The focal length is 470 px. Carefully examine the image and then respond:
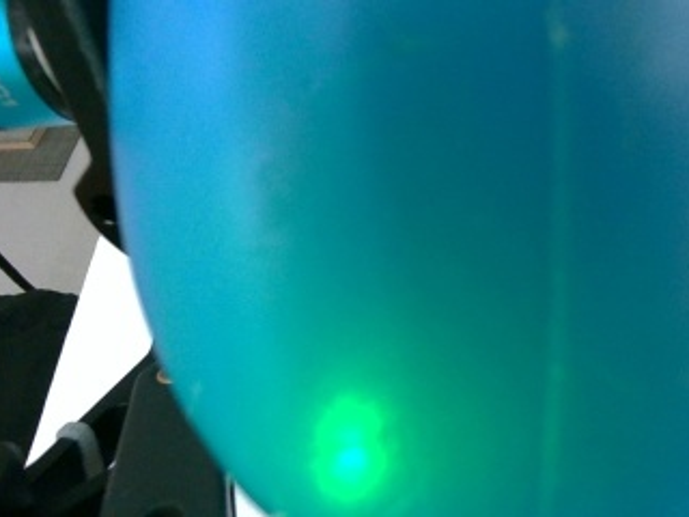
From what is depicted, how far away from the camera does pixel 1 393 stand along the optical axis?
358 mm

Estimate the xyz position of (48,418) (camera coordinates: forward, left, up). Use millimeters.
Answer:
(218, 135, -73)

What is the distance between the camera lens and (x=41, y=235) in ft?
3.876

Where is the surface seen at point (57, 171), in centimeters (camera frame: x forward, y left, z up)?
(130.9, 78.8, 24.0)

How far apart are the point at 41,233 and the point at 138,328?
1148 millimetres

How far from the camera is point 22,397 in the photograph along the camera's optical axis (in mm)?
357

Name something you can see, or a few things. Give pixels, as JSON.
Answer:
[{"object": "blue wall", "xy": [470, 235]}]

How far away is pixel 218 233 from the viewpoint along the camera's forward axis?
0.049m

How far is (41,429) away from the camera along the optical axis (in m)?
0.216

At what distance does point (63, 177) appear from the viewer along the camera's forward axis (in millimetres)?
1291

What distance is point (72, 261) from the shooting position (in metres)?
1.125

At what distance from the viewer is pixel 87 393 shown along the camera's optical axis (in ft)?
0.734
